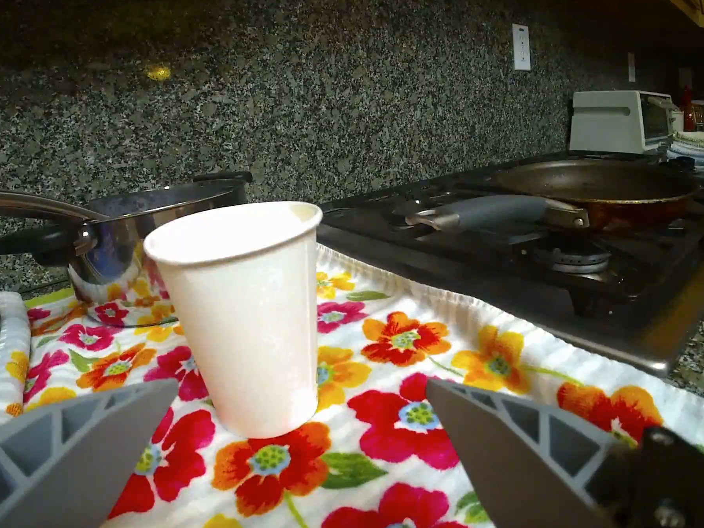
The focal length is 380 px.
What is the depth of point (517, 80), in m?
0.874
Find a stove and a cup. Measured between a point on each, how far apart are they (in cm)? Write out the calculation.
Stove: at (627, 297), depth ~ 22.3 cm
Cup: at (236, 267), depth ~ 14.8 cm
Gap in the image plane ~ 23.9 cm
Depth gap = 22.3 - 14.8 = 7.5 cm
Total distance = sqrt(gap in the image plane**2 + depth gap**2) = sqrt(23.9**2 + 7.5**2) = 25.0 cm
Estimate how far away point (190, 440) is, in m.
0.199
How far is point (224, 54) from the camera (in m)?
0.551
